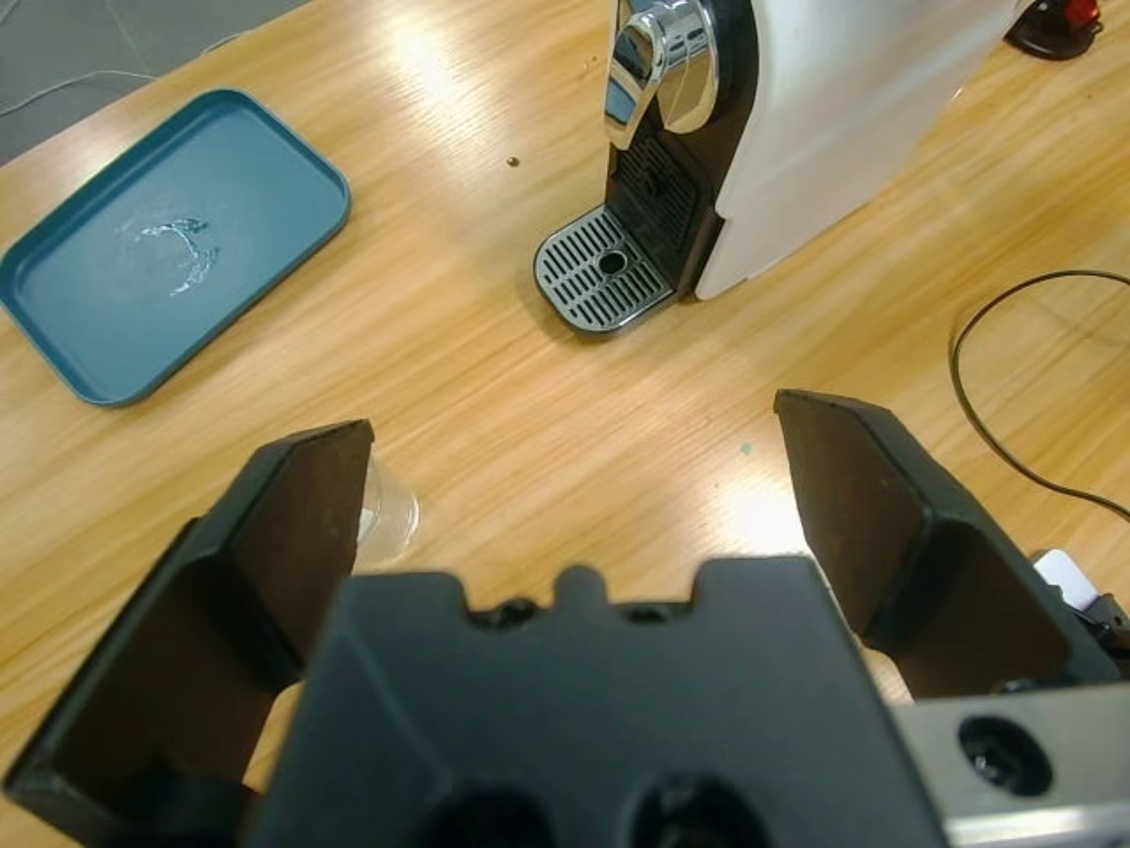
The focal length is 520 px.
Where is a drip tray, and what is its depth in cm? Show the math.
Location: (602, 283)
Endpoints: (558, 230), (633, 322)
Size in the image = √((633 − 558)² + (322 − 230)²) = 119 px
Actual size ≈ 8.4 cm
Depth = focal length × actual size ÷ size in the image = 520 × 8.4 ÷ 119 = 36.7 cm
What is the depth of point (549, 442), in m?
0.356
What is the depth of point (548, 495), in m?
0.348
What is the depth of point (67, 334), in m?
0.362
